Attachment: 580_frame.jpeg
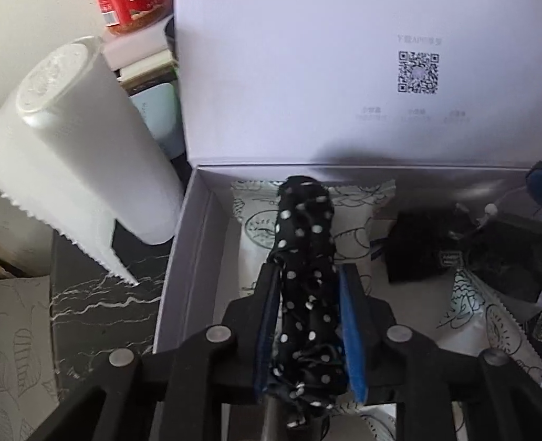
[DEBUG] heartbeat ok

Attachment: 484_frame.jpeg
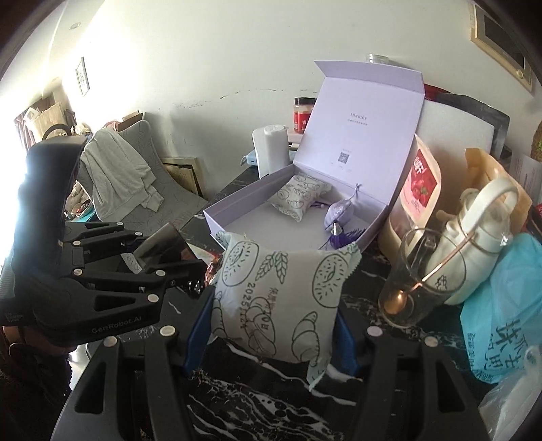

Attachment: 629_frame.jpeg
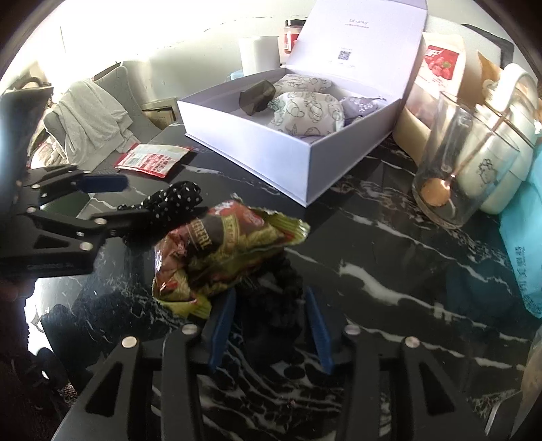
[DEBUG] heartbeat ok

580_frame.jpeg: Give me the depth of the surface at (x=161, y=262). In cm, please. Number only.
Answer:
23.1
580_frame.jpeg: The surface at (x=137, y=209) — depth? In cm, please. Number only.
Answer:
20.1
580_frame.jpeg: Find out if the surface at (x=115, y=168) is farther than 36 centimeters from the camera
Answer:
no
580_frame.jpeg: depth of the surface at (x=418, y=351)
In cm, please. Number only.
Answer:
6.9
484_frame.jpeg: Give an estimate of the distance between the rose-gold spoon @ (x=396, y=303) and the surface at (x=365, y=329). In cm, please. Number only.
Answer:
17.1
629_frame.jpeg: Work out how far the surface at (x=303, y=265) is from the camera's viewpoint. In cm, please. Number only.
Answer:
14.4
